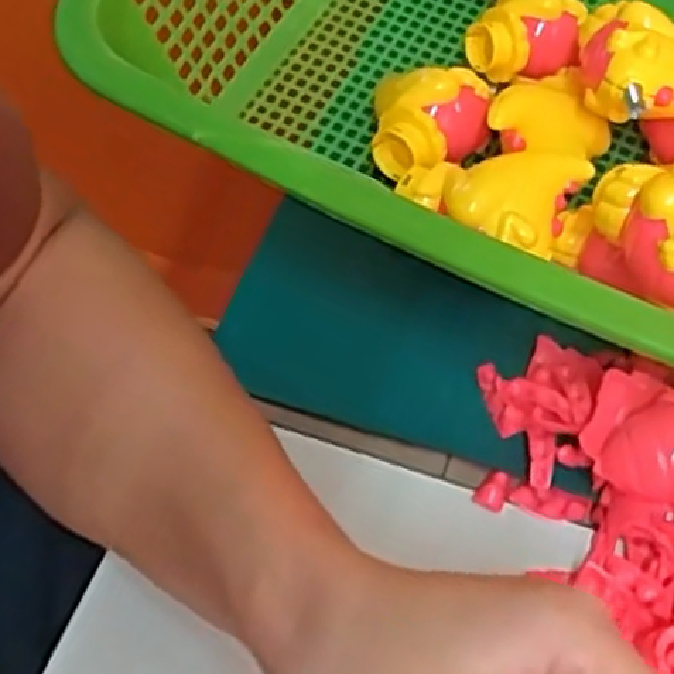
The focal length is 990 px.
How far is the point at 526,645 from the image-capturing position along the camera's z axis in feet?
0.807

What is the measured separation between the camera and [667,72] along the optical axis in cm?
36.5

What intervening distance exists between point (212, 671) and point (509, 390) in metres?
0.138

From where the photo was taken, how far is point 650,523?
0.353 metres

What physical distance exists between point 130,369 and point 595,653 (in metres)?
0.175

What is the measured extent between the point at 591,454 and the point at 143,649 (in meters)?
0.164

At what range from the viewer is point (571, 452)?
372mm

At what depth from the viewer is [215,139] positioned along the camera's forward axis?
0.358 metres

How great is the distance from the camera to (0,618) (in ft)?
1.519

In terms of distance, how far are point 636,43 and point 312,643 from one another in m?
0.242

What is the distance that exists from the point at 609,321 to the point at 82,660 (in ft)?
0.686

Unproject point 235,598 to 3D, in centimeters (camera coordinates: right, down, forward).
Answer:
(-2.4, 6.7, 29.0)

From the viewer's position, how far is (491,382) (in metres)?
0.395

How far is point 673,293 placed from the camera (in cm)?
32.3

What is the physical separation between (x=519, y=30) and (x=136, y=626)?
27.4 cm

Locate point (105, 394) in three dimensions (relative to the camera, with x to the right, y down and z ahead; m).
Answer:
(-0.070, 0.015, 0.341)

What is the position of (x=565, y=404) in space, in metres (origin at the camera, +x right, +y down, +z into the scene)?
(0.088, 0.026, 0.381)

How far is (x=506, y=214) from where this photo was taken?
372mm
